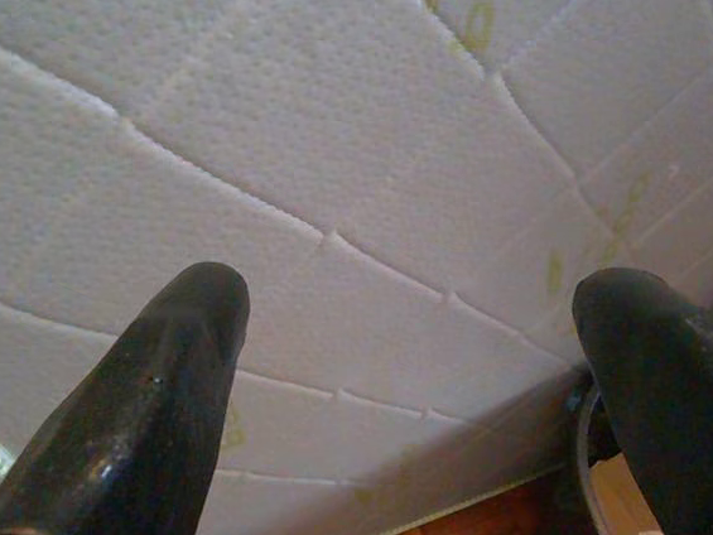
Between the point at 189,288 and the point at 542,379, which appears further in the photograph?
the point at 542,379

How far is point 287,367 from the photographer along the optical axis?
0.337 meters

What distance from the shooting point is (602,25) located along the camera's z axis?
0.233 metres

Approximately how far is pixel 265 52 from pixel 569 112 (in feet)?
0.531

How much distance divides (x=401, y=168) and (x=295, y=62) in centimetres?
7.6

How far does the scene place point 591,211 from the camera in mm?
325

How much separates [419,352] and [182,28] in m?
0.266

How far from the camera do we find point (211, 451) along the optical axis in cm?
8.2

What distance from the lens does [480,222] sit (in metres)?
0.299

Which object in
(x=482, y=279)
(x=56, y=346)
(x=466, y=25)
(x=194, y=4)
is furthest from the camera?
(x=482, y=279)

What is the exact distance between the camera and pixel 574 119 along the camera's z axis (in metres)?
0.266

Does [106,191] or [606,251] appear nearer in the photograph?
[106,191]

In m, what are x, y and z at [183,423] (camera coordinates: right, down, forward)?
(-0.023, 0.021, 0.070)

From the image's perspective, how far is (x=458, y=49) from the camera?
0.722 feet

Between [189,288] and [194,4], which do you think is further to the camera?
[194,4]

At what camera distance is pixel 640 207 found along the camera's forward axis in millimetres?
340

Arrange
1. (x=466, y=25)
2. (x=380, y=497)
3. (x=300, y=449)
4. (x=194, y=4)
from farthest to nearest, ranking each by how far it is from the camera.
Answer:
(x=380, y=497)
(x=300, y=449)
(x=466, y=25)
(x=194, y=4)

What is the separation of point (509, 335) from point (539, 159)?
166mm

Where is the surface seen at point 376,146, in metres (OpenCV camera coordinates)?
(0.010, -0.057, 0.241)

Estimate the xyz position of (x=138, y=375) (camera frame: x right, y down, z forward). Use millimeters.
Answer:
(-28, 14, 65)

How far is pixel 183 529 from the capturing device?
72 mm

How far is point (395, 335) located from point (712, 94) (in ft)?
0.800

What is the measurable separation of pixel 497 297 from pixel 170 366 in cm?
31.5
